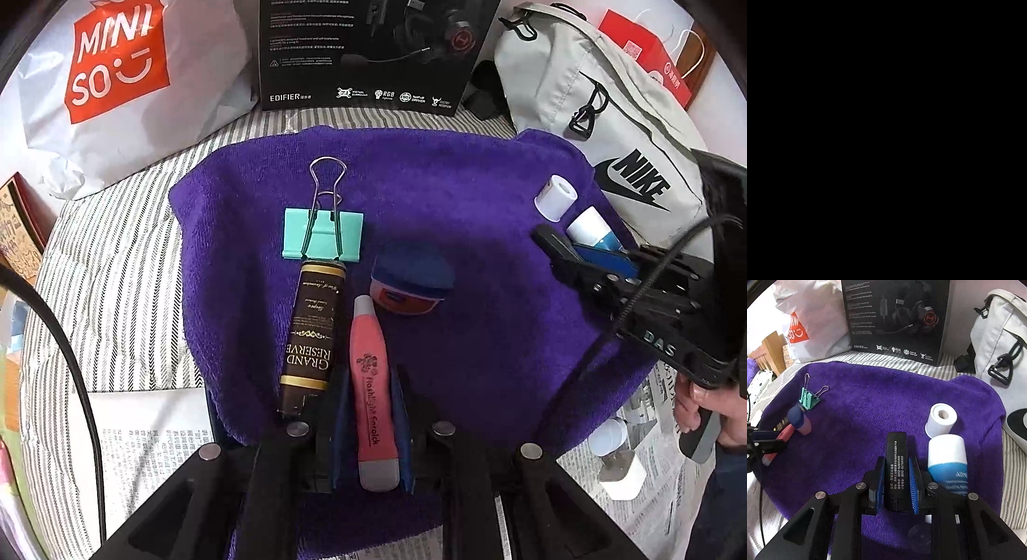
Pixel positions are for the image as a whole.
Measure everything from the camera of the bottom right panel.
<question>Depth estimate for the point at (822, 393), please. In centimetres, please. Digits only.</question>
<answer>20.4</answer>
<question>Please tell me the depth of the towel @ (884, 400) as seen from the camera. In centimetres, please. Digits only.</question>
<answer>18.0</answer>
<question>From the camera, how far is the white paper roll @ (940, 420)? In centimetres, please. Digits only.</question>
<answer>12.1</answer>
